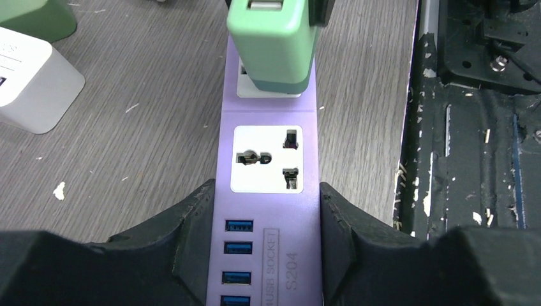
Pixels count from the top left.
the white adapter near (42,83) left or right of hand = left
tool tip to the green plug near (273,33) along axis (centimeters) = 0.7
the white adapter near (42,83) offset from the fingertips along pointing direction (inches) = 2.0
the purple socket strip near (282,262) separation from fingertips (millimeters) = 44
